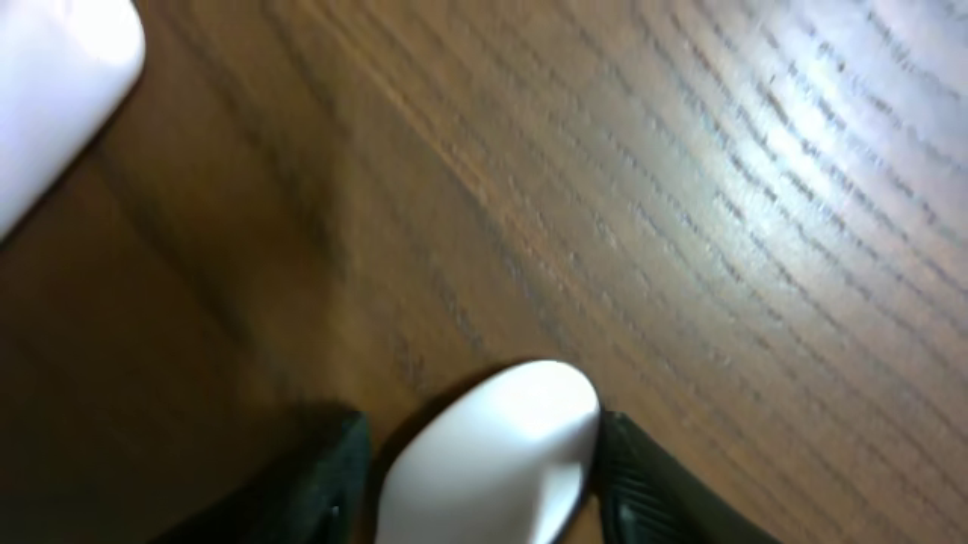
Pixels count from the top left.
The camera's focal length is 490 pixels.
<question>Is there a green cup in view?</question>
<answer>No, there isn't one.</answer>
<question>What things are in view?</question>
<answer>A brown wood-grain surface, two rounded white objects, one cut off at the top left and one at the bottom, and dark gripper fingertips at the bottom edge.</answer>
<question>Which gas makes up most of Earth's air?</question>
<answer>Nitrogen</answer>
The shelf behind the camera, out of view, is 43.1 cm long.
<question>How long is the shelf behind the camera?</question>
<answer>43.1 cm</answer>
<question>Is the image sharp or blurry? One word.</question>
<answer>Blurry</answer>
